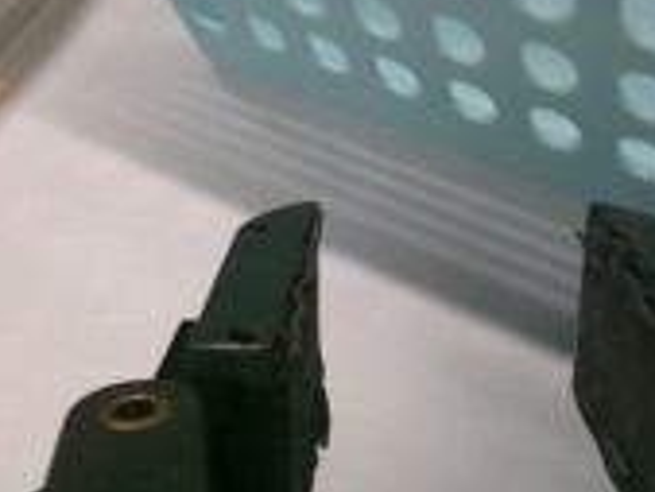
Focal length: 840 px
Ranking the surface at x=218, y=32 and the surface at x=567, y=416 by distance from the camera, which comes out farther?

surface at x=218, y=32

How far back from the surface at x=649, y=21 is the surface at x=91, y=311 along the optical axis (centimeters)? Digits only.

6.6

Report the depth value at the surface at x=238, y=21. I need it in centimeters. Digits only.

16.1

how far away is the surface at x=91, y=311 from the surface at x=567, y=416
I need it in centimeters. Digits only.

9.1

